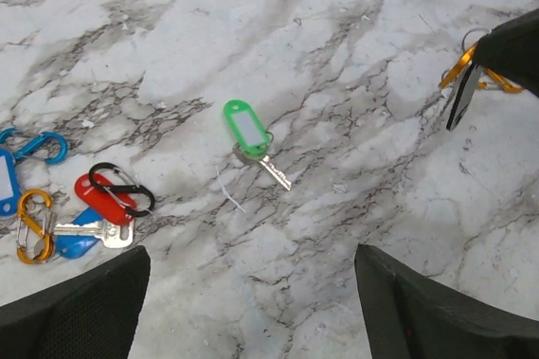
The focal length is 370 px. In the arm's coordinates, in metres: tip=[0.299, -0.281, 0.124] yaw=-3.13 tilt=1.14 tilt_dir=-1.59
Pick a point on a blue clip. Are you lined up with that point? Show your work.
Blue clip: at (36, 141)
Spot straight below the gripper: (248, 276)
Error right in the picture ≈ -0.151 m
Error up in the picture ≈ 0.094 m
Picture right, in the arm's axes = (cos(yaw), sin(yaw)) = (cos(-3.13), sin(-3.13)) = (-1.000, -0.012)
Picture up, in the arm's axes = (-sin(yaw), cos(yaw)) = (0.012, -1.000)
Move = error right × picture right + error up × picture up = -0.151 × (-1.000, -0.012) + 0.094 × (0.012, -1.000) = (0.152, -0.092) m
Goal = tip + move = (0.299, -0.281) + (0.152, -0.092) = (0.451, -0.373) m
Length of the move = √(0.152² + (-0.092)²) = 0.178 m
Lined up (within 0.02 m)? 0.178 ≥ 0.02, so no
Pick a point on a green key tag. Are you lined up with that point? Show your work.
Green key tag: at (253, 138)
Spot straight below the gripper: (248, 276)
Error right in the picture ≈ 0.002 m
Error up in the picture ≈ 0.099 m
Picture right, in the arm's axes = (cos(yaw), sin(yaw)) = (cos(-3.13), sin(-3.13)) = (-1.000, -0.012)
Picture up, in the arm's axes = (-sin(yaw), cos(yaw)) = (0.012, -1.000)
Move = error right × picture right + error up × picture up = 0.002 × (-1.000, -0.012) + 0.099 × (0.012, -1.000) = (-0.001, -0.099) m
Goal = tip + move = (0.299, -0.281) + (-0.001, -0.099) = (0.298, -0.380) m
Length of the move = √((-0.001)² + (-0.099)²) = 0.099 m
Lined up (within 0.02 m)? 0.099 ≥ 0.02, so no
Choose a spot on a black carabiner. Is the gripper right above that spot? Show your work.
Black carabiner: at (131, 188)
Spot straight below the gripper: (248, 276)
Error right in the picture ≈ -0.082 m
Error up in the picture ≈ 0.060 m
Picture right, in the arm's axes = (cos(yaw), sin(yaw)) = (cos(-3.13), sin(-3.13)) = (-1.000, -0.012)
Picture up, in the arm's axes = (-sin(yaw), cos(yaw)) = (0.012, -1.000)
Move = error right × picture right + error up × picture up = -0.082 × (-1.000, -0.012) + 0.060 × (0.012, -1.000) = (0.083, -0.059) m
Goal = tip + move = (0.299, -0.281) + (0.083, -0.059) = (0.382, -0.340) m
Length of the move = √(0.083² + (-0.059)²) = 0.102 m
Lined up (within 0.02 m)? 0.102 ≥ 0.02, so no
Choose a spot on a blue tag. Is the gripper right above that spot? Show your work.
Blue tag: at (3, 190)
Spot straight below the gripper: (248, 276)
Error right in the picture ≈ -0.168 m
Error up in the picture ≈ 0.058 m
Picture right, in the arm's axes = (cos(yaw), sin(yaw)) = (cos(-3.13), sin(-3.13)) = (-1.000, -0.012)
Picture up, in the arm's axes = (-sin(yaw), cos(yaw)) = (0.012, -1.000)
Move = error right × picture right + error up × picture up = -0.168 × (-1.000, -0.012) + 0.058 × (0.012, -1.000) = (0.169, -0.056) m
Goal = tip + move = (0.299, -0.281) + (0.169, -0.056) = (0.468, -0.337) m
Length of the move = √(0.169² + (-0.056)²) = 0.178 m
Lined up (within 0.02 m)? 0.178 ≥ 0.02, so no
